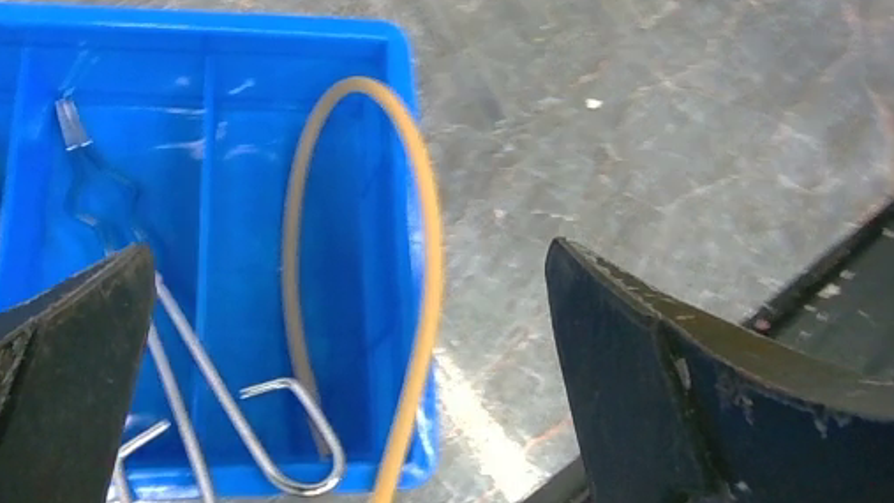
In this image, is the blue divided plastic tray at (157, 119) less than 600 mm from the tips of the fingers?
Yes.
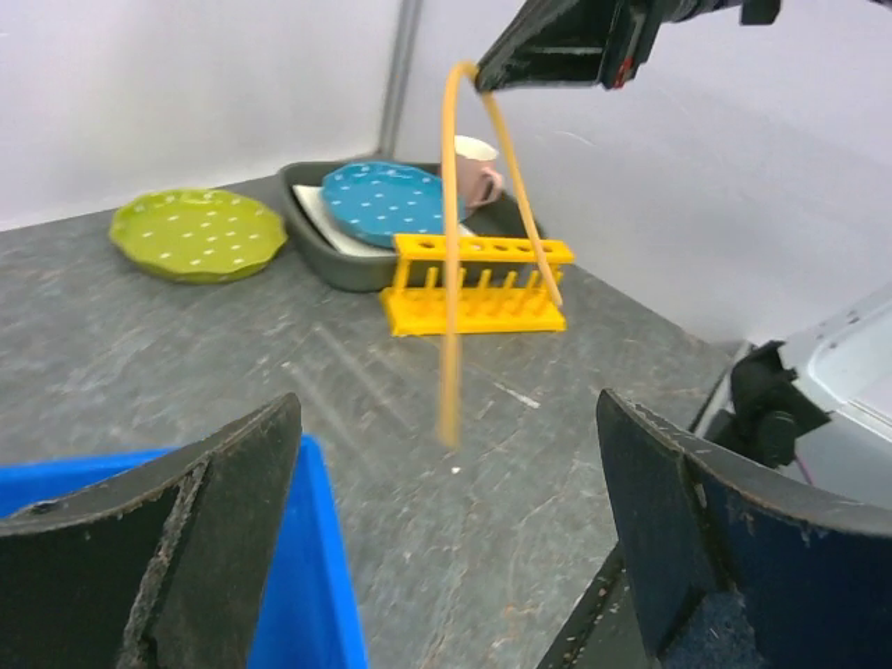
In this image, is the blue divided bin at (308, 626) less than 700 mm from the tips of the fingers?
Yes.
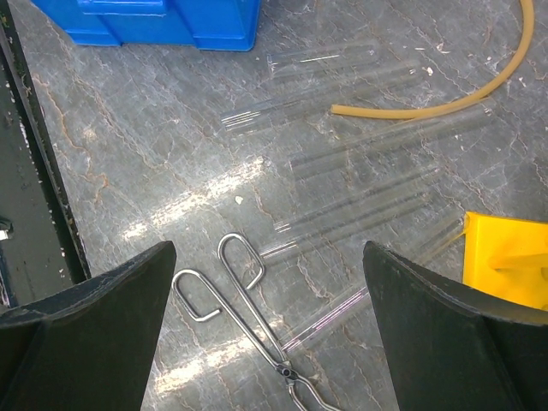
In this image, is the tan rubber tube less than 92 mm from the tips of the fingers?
No.
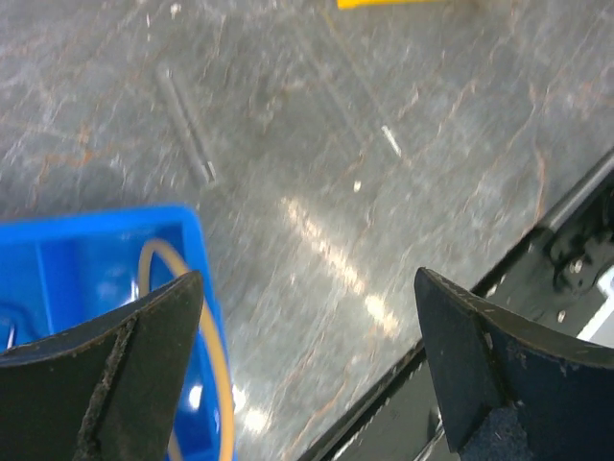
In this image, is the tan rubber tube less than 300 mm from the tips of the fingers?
Yes.
